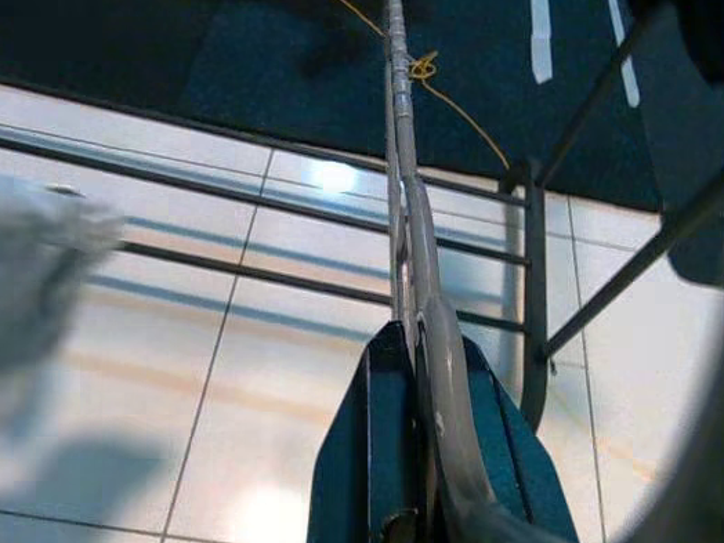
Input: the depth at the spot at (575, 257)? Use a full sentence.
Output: The estimated depth of the spot at (575, 257) from the camera is 957mm.
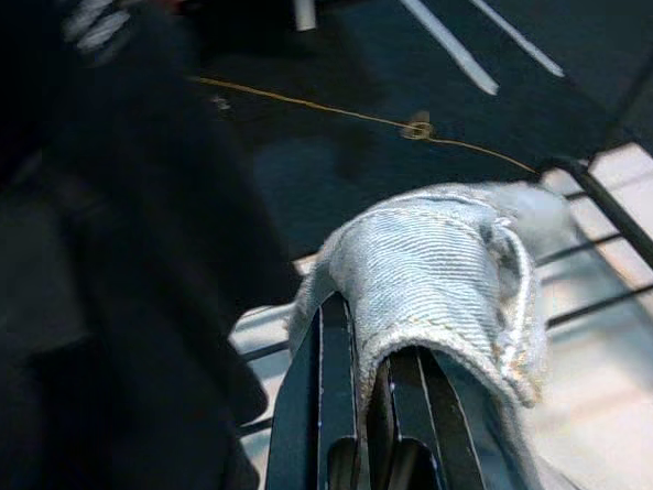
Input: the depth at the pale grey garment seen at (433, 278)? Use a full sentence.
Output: The estimated depth of the pale grey garment seen at (433, 278) from the camera is 86mm.
